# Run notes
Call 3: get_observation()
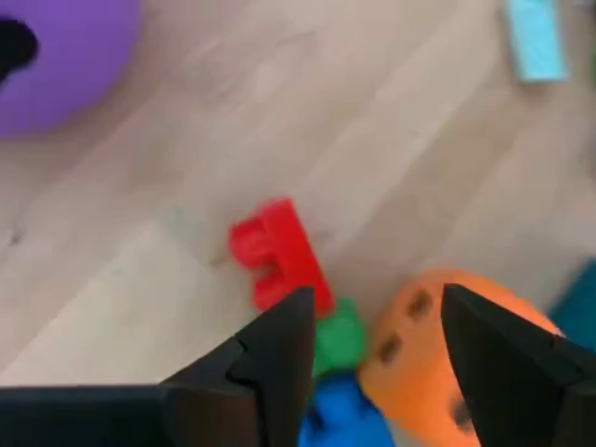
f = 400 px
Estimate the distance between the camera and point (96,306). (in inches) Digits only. 8.4
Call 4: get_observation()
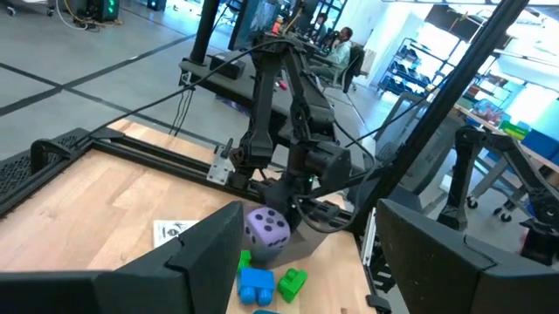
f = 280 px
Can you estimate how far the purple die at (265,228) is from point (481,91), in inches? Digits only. 213.9
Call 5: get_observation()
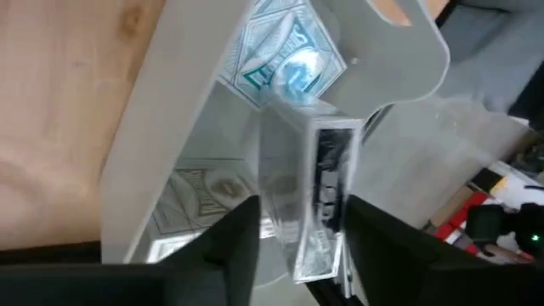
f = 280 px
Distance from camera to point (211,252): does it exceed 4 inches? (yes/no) no
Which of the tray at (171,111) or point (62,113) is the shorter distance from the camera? tray at (171,111)
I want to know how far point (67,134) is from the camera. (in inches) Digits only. 5.6
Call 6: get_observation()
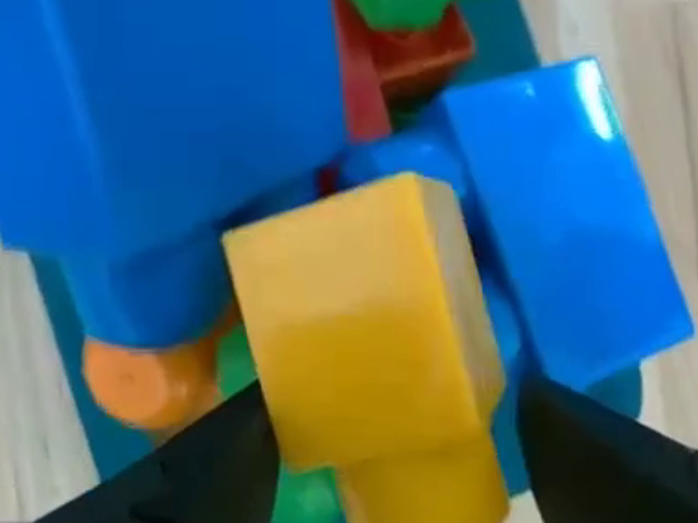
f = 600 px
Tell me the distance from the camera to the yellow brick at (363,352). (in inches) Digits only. 3.2
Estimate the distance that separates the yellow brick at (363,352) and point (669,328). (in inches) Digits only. 2.9
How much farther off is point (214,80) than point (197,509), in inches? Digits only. 1.3
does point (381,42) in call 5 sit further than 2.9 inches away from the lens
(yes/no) yes
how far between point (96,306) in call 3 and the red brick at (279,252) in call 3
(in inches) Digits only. 3.8
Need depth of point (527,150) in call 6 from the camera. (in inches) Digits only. 4.8
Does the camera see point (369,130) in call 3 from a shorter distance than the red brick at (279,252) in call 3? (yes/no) no
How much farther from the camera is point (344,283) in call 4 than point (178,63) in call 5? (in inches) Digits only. 20.8
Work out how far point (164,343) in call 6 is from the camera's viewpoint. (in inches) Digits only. 4.2
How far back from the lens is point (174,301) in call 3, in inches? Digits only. 8.6
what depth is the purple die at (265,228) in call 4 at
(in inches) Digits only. 22.1
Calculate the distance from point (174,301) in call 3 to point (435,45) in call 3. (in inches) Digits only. 8.9
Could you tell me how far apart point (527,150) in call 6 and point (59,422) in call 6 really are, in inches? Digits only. 6.1
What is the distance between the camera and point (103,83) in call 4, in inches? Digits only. 104.7
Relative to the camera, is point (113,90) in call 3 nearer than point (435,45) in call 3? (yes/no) yes
